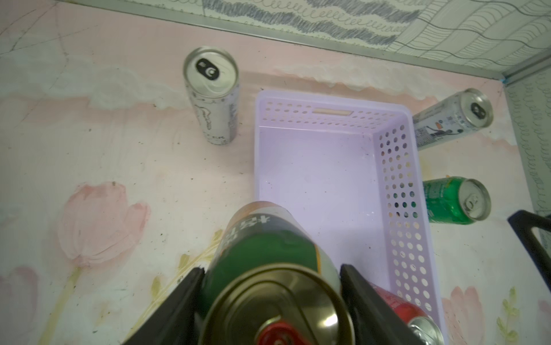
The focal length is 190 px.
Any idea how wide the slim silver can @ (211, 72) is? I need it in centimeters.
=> 4.9 cm.
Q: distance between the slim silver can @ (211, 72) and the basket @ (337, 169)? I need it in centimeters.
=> 26.3 cm.
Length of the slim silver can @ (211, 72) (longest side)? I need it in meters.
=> 0.126 m.
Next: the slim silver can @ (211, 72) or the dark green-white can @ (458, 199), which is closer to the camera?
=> The slim silver can.
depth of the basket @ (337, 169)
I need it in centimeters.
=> 35.8 cm.
